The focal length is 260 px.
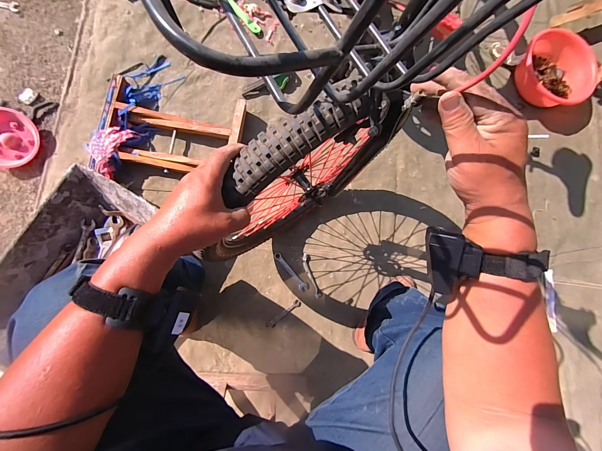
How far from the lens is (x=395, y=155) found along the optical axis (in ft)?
2.824

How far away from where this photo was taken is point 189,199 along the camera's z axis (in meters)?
0.291

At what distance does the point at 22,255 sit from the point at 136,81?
55.1 cm

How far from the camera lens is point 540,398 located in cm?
23.4

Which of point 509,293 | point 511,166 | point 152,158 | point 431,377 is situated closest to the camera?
point 511,166

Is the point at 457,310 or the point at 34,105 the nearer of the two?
the point at 457,310

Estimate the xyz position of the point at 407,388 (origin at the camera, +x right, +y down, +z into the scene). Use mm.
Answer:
(138, 211, 340)

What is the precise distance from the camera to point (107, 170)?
2.319 feet

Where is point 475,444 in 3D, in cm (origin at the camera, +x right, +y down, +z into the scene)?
(15.9, 20.0, 23.9)

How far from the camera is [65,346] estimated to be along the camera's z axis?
0.749 ft

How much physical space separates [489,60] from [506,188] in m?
1.006

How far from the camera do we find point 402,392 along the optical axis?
338 mm

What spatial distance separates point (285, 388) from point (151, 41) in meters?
1.099

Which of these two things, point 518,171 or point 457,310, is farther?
point 457,310

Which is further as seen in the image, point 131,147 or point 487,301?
point 131,147

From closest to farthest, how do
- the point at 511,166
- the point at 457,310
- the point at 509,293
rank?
the point at 511,166 < the point at 509,293 < the point at 457,310

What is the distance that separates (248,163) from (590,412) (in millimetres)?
1291

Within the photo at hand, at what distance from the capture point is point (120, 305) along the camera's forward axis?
248 millimetres

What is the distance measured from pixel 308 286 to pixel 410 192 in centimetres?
43.9

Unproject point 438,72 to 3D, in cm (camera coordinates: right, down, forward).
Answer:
(9.3, -10.4, 17.8)

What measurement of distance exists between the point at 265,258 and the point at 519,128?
660mm

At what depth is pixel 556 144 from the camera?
3.119ft

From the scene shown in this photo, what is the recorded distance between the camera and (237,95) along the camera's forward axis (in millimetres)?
823
